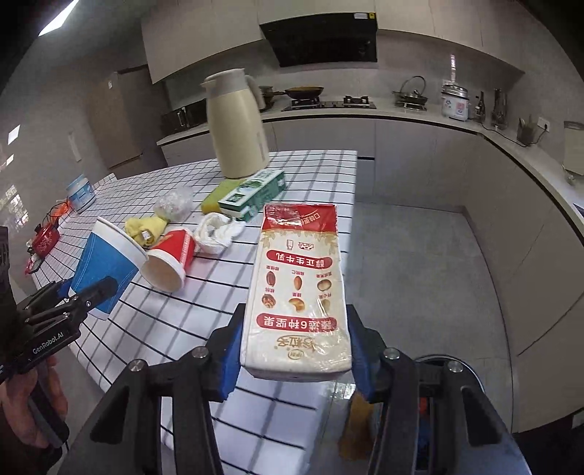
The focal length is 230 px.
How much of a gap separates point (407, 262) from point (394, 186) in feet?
2.251

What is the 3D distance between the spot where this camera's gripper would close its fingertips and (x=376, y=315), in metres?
1.119

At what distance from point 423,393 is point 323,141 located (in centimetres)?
173.6

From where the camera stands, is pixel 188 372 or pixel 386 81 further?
pixel 386 81

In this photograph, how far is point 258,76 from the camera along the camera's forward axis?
1.673 m

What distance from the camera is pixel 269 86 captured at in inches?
68.11

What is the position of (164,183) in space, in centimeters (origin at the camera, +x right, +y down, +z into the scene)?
(-41.0, -21.7, 60.1)

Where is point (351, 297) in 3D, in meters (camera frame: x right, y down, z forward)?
(0.325, 0.259, 1.222)

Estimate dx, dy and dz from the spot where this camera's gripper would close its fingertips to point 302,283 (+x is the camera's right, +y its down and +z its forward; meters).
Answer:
(0.003, -0.021, -0.019)

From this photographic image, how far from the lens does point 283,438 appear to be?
140 millimetres

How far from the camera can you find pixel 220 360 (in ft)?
0.239

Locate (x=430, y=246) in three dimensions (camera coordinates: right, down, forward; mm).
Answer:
(974, -36, 1392)

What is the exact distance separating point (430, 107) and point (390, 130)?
0.663m

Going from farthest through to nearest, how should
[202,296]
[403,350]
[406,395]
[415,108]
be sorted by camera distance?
[415,108], [403,350], [202,296], [406,395]

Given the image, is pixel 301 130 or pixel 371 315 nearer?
pixel 371 315

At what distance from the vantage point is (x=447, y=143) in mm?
1219

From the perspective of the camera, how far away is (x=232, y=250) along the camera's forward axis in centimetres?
31.9

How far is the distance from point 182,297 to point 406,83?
2167 mm

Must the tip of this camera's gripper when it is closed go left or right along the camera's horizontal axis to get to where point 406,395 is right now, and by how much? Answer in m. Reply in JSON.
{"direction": "right", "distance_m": 0.033}

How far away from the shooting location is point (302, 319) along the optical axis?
0.321 ft

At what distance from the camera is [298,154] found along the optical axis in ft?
1.835

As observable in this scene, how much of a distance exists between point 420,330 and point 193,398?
1.230 metres

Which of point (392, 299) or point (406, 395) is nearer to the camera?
point (406, 395)

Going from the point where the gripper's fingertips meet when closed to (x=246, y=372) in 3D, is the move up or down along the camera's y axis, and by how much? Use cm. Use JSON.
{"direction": "down", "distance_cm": 7.9}

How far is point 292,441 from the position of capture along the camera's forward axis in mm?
137

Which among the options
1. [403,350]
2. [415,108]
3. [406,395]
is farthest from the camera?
[415,108]

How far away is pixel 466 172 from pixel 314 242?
1906mm
